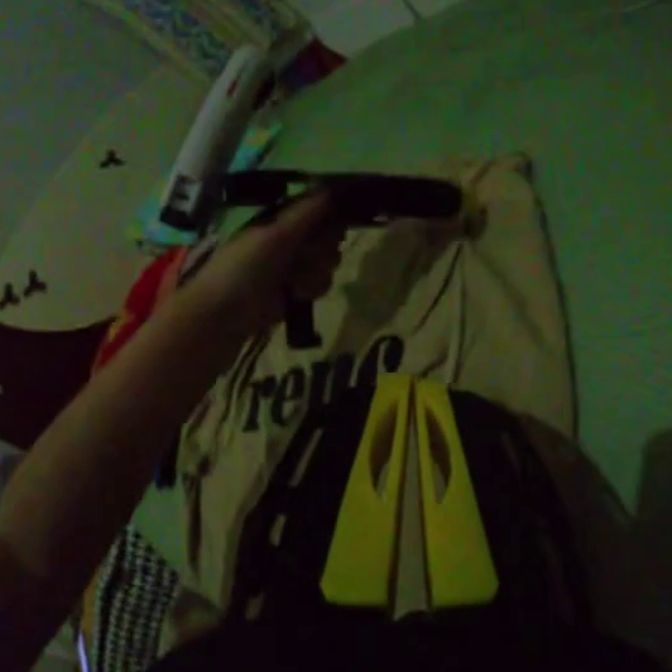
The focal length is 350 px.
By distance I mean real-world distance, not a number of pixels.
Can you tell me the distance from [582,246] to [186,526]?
531 mm

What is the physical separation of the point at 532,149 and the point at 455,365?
0.236m

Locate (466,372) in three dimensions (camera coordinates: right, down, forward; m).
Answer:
(0.087, 0.023, 0.225)

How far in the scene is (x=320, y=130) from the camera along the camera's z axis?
814 millimetres

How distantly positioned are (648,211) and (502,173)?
0.138 m

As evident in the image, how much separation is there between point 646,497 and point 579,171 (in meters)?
0.258

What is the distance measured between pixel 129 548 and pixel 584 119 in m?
1.152

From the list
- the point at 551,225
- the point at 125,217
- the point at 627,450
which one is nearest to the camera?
the point at 627,450

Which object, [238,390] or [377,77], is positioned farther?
[377,77]

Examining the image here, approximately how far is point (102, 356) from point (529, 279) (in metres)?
1.019

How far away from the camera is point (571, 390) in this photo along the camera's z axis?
168mm

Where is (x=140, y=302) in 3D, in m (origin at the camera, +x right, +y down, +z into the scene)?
(-0.529, -0.103, 0.912)

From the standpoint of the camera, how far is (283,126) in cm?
116.8

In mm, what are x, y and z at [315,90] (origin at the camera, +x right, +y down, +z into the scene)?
(-122, -914, 1190)

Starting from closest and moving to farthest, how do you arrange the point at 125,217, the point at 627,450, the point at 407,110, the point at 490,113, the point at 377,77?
the point at 627,450 → the point at 490,113 → the point at 407,110 → the point at 377,77 → the point at 125,217

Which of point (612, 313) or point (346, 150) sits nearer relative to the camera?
point (612, 313)

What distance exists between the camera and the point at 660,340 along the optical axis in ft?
0.466

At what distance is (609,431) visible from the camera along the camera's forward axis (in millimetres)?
144

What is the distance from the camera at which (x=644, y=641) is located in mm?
79

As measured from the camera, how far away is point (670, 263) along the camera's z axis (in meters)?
0.154

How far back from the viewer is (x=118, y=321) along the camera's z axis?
92.4 centimetres

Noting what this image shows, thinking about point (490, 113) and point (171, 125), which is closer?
point (490, 113)

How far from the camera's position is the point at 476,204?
29.3 centimetres
